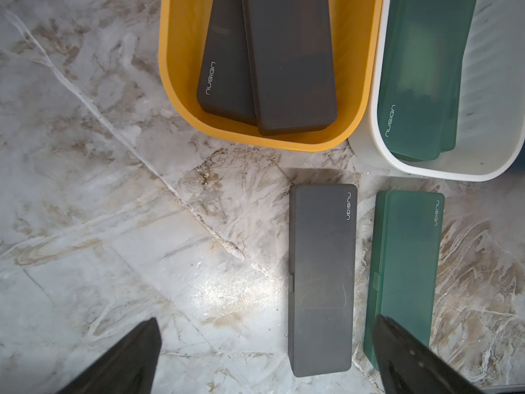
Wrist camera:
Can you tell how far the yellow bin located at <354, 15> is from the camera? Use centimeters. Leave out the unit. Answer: 20.2
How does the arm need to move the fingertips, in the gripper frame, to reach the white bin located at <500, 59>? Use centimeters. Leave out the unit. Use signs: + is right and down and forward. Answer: (+23.9, -11.0, +20.2)
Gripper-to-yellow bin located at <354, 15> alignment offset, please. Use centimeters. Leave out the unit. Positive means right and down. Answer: (+8.0, -14.1)
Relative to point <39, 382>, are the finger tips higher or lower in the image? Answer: higher
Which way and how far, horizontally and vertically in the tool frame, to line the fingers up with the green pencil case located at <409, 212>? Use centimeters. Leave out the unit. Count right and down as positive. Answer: (+15.6, +2.8)
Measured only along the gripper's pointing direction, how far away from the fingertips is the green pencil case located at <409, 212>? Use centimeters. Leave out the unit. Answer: 15.0
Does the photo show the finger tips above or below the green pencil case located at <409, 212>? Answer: below
